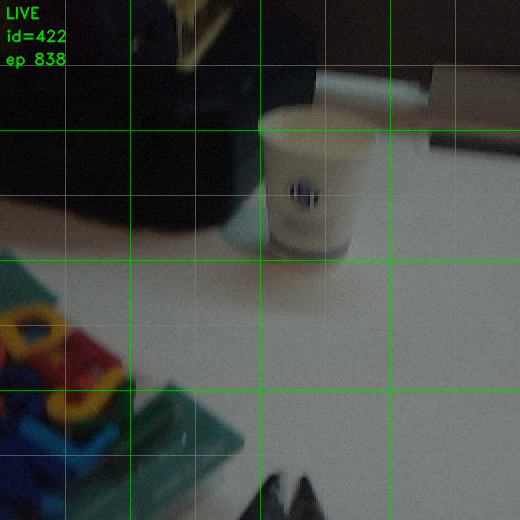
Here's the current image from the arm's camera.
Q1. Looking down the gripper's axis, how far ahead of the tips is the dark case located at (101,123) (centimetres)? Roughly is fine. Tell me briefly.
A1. About 32 cm.

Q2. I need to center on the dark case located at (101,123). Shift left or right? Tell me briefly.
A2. I'd say left.

